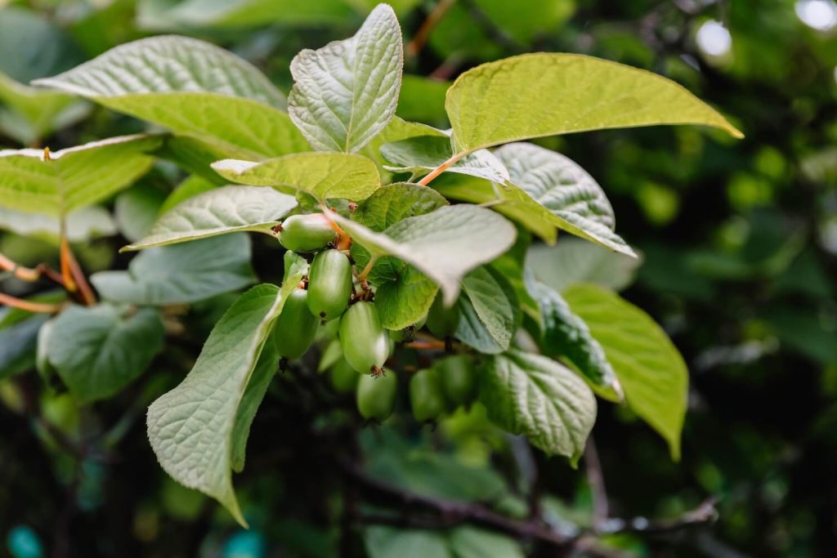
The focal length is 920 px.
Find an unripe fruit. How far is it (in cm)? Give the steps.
Pixel: (328, 284)
Edges: (324, 320), (333, 250)
Apparent size = sqrt((333 - 324)^2 + (320 - 250)^2) = 71 px
Real size: about 2.4 cm
Distance = focal length * real size / apparent size = 920 * 2.4 / 71 = 31.1 cm
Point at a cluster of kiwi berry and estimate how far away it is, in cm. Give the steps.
Pixel: (363, 330)
Edges: (276, 230), (449, 411)
Apparent size = sqrt((449 - 276)^2 + (411 - 230)^2) = 250 px
Real size: about 8.8 cm
Distance = focal length * real size / apparent size = 920 * 8.8 / 250 = 32.4 cm
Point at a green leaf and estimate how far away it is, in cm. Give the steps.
Pixel: (566, 100)
Edges: (445, 103), (729, 123)
Apparent size = sqrt((729 - 445)^2 + (123 - 103)^2) = 285 px
Real size: about 9.7 cm
Distance = focal length * real size / apparent size = 920 * 9.7 / 285 = 31.3 cm
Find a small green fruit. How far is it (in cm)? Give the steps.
Pixel: (364, 338)
Edges: (356, 303), (373, 375)
Apparent size = sqrt((373 - 356)^2 + (375 - 303)^2) = 74 px
Real size: about 2.5 cm
Distance = focal length * real size / apparent size = 920 * 2.5 / 74 = 31.1 cm
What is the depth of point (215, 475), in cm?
29.1
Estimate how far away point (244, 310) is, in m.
0.335
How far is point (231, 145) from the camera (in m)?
0.405
